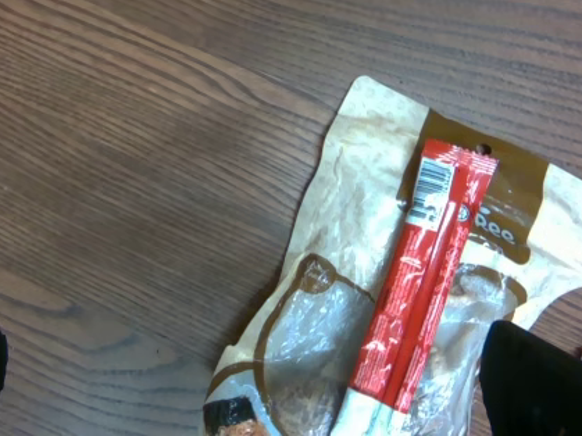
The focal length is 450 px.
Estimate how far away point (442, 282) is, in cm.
21.0
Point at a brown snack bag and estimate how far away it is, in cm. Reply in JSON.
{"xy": [534, 256], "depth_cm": 22.4}
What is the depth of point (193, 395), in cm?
25.8
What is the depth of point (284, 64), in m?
0.256
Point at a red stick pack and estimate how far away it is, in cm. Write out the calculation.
Pixel: (456, 171)
Opposite edges: (374, 397), (462, 148)
Size in pixels = √((462 − 374)² + (397 − 148)²) = 264 px
Real size ≈ 12.5 cm
Distance from the camera = focal length × real size ÷ size in pixels = 450 × 12.5 ÷ 264 = 21.3 cm
